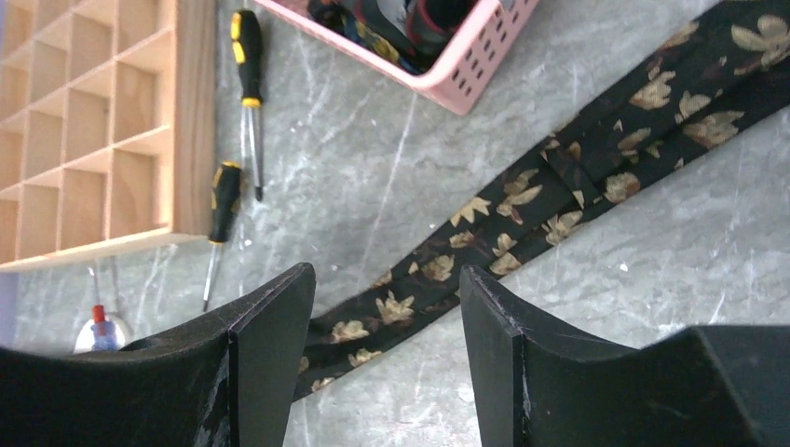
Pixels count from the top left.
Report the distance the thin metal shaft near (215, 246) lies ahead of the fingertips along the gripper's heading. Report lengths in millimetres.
174 mm.
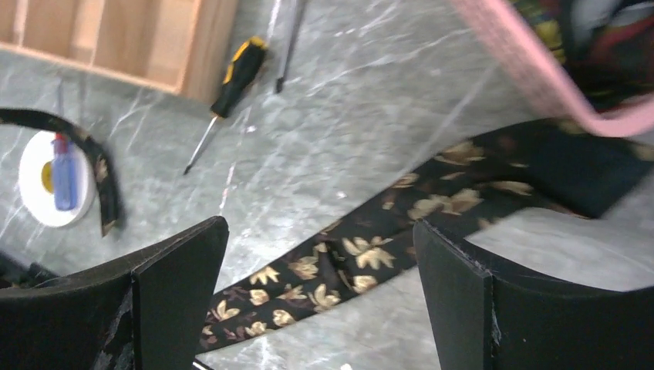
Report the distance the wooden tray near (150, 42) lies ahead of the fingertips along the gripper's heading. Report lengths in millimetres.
267 mm.
